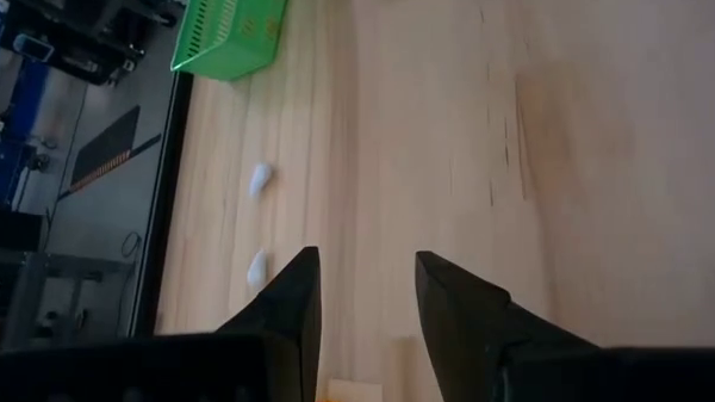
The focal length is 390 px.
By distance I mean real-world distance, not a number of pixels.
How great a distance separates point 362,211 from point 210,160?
0.752 ft

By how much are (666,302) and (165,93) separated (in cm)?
320.1

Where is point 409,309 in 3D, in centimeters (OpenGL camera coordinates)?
(2.9, -6.1, -21.7)

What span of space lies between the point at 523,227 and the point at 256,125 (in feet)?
0.88

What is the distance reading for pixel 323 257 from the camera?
0.886 feet

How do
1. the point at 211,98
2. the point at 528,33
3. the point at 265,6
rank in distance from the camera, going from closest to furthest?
the point at 528,33
the point at 265,6
the point at 211,98

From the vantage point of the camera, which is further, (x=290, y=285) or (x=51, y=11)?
(x=51, y=11)

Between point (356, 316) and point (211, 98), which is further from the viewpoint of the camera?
point (211, 98)

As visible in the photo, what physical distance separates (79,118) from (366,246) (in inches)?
203.83

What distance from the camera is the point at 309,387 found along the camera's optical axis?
0.245ft

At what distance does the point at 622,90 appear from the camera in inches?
6.94

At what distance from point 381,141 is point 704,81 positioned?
0.537 ft

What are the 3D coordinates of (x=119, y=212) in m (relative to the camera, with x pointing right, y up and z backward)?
(-1.759, -0.088, -2.817)

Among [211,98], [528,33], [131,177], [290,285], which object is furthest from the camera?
[131,177]

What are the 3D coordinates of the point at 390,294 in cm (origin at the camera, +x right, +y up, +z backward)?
(1.9, -5.5, -22.8)

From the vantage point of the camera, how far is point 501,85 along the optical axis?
0.710 ft

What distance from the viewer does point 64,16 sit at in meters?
3.04

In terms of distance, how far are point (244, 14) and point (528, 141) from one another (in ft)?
0.90

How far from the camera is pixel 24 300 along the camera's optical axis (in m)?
1.86

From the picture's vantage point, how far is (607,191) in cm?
17.0

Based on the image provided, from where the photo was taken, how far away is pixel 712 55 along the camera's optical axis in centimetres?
15.9

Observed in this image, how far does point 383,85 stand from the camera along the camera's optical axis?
0.28 metres

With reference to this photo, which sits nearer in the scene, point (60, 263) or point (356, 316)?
point (356, 316)
